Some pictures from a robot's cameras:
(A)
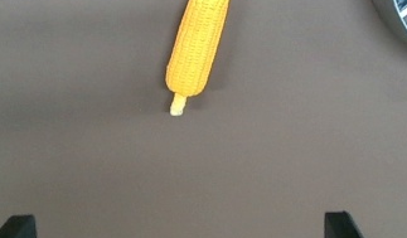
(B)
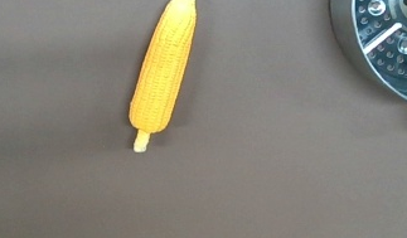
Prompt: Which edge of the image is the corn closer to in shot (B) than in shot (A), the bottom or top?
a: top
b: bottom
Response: b

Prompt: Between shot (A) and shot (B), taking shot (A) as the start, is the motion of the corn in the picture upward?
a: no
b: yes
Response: a

